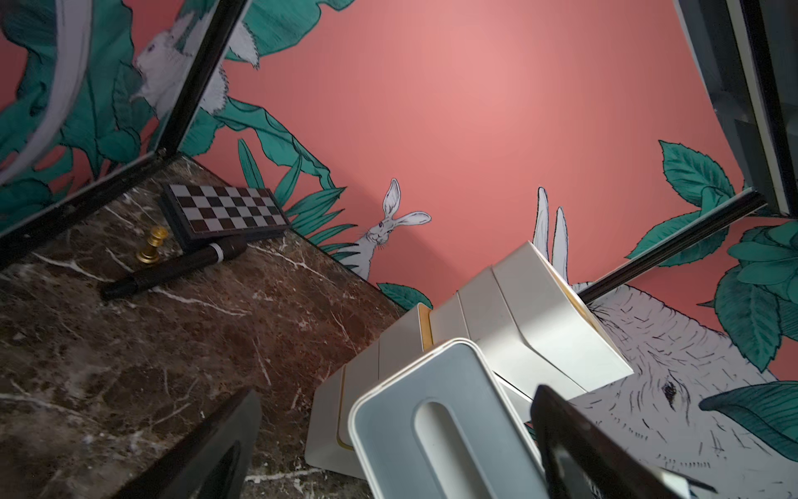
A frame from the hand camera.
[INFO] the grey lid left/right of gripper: Right
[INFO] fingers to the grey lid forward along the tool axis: 7 cm
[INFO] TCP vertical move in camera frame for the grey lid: Down
